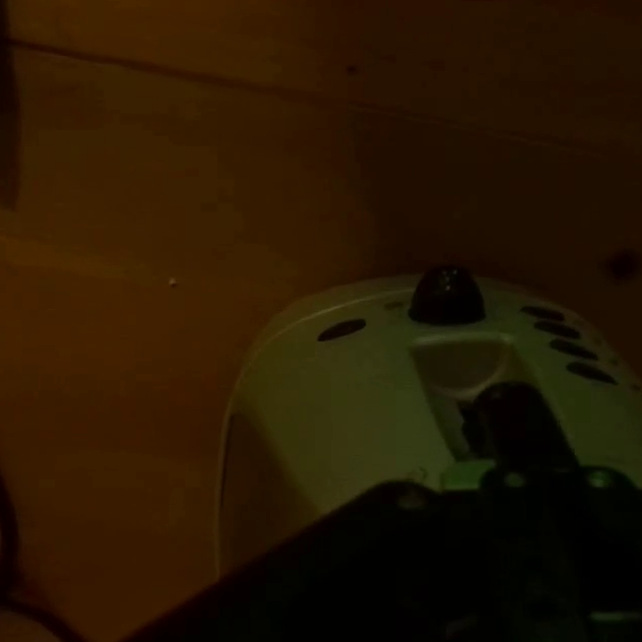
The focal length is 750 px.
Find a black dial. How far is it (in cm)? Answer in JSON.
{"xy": [447, 297], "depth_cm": 25.2}
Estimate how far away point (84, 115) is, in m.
0.278
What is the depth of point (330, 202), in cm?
30.2
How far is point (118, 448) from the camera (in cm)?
32.8
